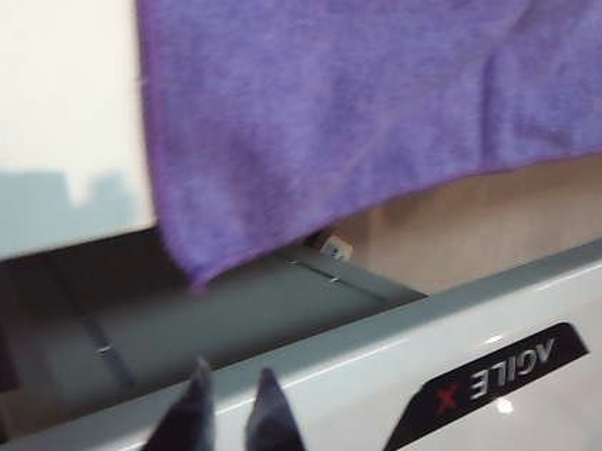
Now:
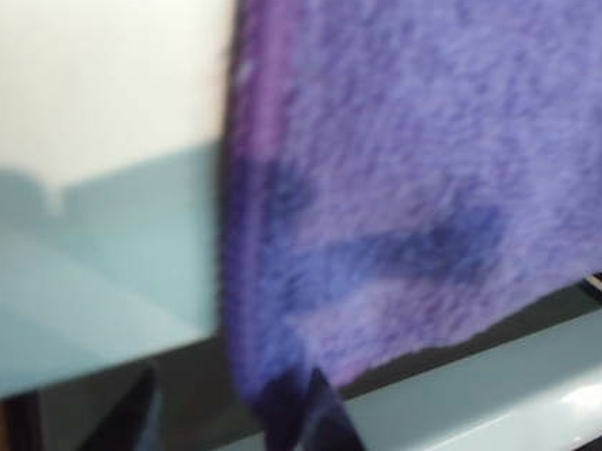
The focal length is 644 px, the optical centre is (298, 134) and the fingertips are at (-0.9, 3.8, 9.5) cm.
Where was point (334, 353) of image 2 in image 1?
[222, 245]
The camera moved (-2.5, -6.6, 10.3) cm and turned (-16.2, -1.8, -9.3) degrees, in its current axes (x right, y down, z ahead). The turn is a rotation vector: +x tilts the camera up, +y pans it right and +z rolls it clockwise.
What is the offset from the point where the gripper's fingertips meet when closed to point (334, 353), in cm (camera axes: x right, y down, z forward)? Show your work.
In image 1: (222, 245)
Lens distortion: small
With the camera's turn undone = (222, 245) rotated by (16.2, 1.8, 9.3) degrees = (241, 50)
Parallax in y = 50 - 353 = -303 px
Pixels from centre = 50 - 134 = -84 px
Depth = (focal length × move down - pixels from centre × move ahead) / parallax = (644 × (-6.6) - (-84) × 10.3) / (-303) = (-4250.4 - (-865.2)) / (-303) = -3385.2 / (-303) = 11.2 cm
Right of the camera = (x - centre x) × depth / focal length = (334 - 298) × 11.2 / 644 = 0.6 cm
Down from the camera = (y - centre y) × depth / focal length = (353 - 134) × 11.2 / 644 = 3.8 cm
From the fingertips = (right, down, depth) - fingertips = (0.6, 3.8, 11.2) - (-0.9, 3.8, 9.5) = (1.5, 0.0, 1.7) cm
Between the fingers? no
